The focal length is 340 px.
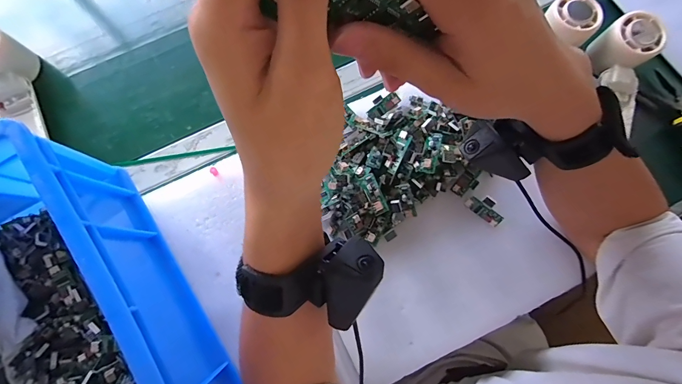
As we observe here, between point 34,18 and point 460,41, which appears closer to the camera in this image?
point 460,41

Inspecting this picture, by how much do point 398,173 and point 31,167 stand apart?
0.949 feet

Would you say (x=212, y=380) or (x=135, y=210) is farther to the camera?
(x=135, y=210)

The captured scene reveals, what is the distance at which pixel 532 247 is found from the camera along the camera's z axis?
0.339m

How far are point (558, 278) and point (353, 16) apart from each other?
12.80 inches

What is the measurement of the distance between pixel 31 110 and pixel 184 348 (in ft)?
1.130

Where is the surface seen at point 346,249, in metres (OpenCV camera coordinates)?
(0.003, 0.034, 0.202)

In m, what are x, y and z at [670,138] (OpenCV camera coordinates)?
(0.385, -0.062, 0.397)

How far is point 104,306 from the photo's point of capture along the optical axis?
0.223 metres

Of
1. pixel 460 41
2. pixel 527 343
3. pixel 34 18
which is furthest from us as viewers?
pixel 34 18

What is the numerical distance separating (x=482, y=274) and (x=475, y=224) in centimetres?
5.0

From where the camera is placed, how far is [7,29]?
24.93 inches

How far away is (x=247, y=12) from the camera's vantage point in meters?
0.123

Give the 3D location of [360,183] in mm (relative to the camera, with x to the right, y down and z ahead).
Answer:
(19, -9, 332)

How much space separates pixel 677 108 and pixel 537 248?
259mm

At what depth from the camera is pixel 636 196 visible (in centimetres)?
28.7

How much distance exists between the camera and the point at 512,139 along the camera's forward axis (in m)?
0.240

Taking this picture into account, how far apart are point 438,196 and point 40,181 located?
33.2 cm

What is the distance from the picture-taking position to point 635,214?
11.55 inches

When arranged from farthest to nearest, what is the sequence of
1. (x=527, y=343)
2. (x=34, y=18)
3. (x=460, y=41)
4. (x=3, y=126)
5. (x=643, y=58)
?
(x=34, y=18) > (x=527, y=343) > (x=643, y=58) > (x=3, y=126) > (x=460, y=41)

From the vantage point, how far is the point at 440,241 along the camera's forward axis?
0.349 m

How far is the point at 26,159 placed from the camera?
24.0 cm

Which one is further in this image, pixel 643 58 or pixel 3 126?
pixel 643 58
